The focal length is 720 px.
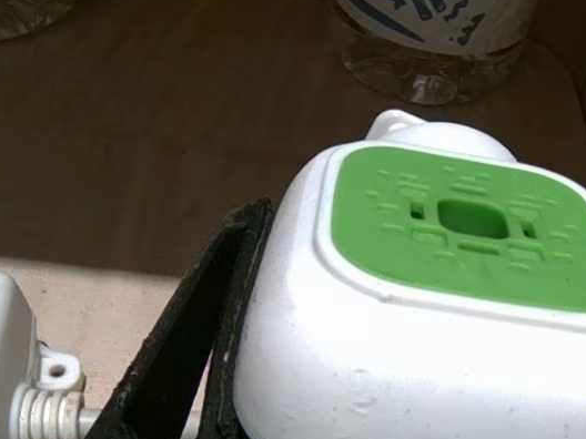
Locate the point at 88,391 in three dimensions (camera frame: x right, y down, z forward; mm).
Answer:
(-43, 37, 156)

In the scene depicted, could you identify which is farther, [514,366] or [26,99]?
[26,99]

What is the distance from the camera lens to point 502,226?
0.087 metres

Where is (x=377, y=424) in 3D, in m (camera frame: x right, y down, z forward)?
(0.008, 0.020, 0.069)

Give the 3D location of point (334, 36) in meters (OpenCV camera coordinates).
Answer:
(0.014, -0.062, 0.246)

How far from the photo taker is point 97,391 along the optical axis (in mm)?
156

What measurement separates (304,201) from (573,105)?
0.191 metres

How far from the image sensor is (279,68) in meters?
0.248

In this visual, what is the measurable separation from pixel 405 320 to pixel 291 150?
15.0cm

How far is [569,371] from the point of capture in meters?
0.069

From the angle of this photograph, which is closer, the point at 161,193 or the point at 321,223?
the point at 321,223

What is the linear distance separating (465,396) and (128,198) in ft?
0.477

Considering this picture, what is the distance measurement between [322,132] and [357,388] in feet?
0.529

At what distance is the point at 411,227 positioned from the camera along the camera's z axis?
82 millimetres

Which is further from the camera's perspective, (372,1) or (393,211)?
(372,1)

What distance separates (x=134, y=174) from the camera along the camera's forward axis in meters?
0.205

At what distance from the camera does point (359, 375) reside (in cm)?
6.9

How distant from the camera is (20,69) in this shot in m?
0.236

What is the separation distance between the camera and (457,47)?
220mm

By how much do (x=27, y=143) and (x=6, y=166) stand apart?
11 millimetres

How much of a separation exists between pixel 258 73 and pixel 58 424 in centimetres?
14.0
